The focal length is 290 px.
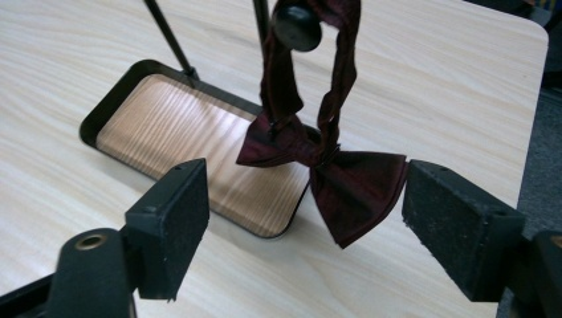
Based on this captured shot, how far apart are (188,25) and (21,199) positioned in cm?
24.1

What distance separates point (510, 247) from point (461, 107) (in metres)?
0.260

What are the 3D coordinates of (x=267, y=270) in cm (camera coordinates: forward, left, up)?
(22.7, 1.1, -8.9)

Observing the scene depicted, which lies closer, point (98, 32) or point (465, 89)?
point (465, 89)

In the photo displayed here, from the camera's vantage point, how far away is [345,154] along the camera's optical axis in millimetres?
168

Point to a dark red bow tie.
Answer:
[325, 164]

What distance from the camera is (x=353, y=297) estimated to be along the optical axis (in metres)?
0.218

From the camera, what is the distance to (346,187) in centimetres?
15.8

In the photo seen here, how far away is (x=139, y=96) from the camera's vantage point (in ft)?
0.933

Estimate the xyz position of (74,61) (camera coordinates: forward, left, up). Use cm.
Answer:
(31.7, 22.8, 10.8)

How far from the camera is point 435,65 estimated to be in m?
0.303

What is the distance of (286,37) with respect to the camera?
7.8 centimetres

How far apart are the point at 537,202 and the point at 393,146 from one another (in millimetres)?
925

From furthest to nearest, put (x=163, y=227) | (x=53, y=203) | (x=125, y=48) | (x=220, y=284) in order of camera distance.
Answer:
1. (x=125, y=48)
2. (x=53, y=203)
3. (x=220, y=284)
4. (x=163, y=227)

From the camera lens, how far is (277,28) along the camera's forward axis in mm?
77

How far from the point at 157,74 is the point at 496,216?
303 millimetres

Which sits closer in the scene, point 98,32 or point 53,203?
point 53,203

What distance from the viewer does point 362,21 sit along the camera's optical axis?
32.9 centimetres
